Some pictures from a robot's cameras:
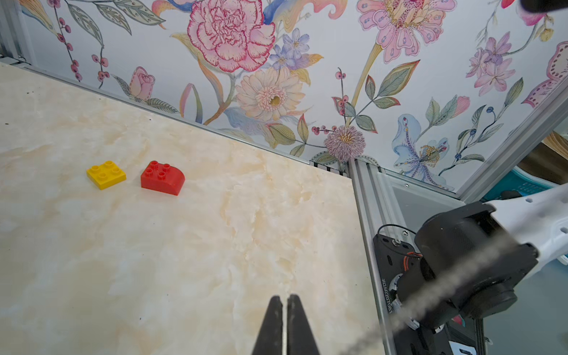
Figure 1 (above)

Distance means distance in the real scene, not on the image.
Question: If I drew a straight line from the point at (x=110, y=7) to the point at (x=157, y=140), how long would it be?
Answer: 25.6 centimeters

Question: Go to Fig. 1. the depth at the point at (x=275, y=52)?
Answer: 45.6 centimeters

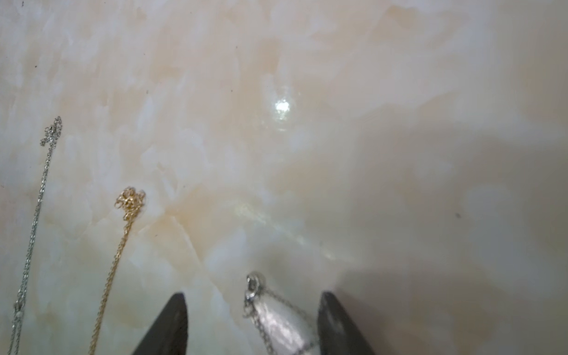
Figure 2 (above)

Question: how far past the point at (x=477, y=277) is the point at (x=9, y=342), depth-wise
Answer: 14.0 centimeters

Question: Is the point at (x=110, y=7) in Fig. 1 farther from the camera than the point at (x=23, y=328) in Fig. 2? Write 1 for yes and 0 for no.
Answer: 1

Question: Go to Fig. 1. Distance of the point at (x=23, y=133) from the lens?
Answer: 33.4 centimeters

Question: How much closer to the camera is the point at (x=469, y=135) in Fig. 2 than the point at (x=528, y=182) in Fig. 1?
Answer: 44.6 centimeters

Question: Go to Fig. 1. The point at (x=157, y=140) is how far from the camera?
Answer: 40.8 centimeters

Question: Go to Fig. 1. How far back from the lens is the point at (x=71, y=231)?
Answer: 26.4 centimeters

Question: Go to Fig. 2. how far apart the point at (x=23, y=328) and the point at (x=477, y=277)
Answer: 28.0 centimeters

